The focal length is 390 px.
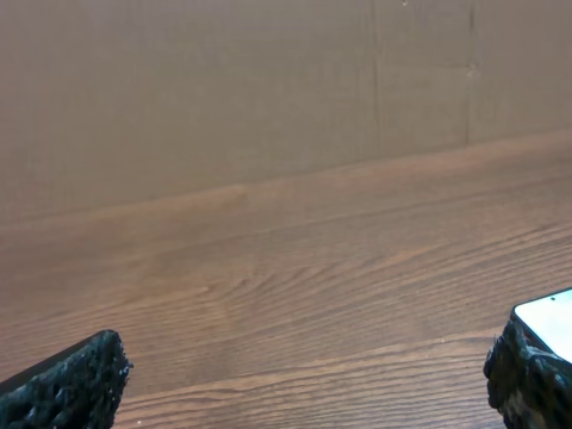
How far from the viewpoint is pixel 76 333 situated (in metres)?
0.382

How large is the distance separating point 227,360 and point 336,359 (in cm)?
8.9

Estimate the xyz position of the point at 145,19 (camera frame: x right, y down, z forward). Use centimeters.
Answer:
(-18.2, -25.4, 51.7)

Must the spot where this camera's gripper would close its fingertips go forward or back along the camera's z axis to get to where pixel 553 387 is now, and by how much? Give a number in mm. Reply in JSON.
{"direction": "back", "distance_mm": 24}

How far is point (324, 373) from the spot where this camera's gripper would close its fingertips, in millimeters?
212

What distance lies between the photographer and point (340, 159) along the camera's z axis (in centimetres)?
61.7

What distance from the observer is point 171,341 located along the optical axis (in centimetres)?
34.9

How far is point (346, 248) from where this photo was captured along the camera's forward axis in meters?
0.420

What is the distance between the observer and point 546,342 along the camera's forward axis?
26.4 cm

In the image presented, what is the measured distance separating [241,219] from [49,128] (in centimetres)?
31.3

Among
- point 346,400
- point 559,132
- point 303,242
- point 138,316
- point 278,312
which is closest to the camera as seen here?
point 346,400

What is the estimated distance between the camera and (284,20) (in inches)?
20.61

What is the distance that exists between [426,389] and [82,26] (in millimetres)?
571

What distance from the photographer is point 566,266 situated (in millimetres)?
332

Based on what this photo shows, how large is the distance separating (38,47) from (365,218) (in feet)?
1.567

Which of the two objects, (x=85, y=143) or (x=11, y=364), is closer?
(x=11, y=364)

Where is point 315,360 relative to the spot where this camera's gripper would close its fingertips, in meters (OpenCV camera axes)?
(0.017, 0.079, 0.204)

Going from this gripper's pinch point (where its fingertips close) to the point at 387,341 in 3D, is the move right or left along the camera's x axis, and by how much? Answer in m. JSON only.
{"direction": "right", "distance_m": 0.075}

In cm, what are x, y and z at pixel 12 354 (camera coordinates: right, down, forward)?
(-25.2, 13.0, 37.4)

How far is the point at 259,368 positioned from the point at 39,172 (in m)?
0.495

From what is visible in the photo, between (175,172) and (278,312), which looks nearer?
(278,312)

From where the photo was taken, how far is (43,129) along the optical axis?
0.576 metres

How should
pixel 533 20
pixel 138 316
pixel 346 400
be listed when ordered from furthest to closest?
pixel 533 20 → pixel 138 316 → pixel 346 400

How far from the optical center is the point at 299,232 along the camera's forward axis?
46.4 cm

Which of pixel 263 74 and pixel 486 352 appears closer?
pixel 486 352

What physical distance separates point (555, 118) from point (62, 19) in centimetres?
73.9

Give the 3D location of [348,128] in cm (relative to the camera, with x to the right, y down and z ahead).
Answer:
(9.8, -13.4, 59.5)
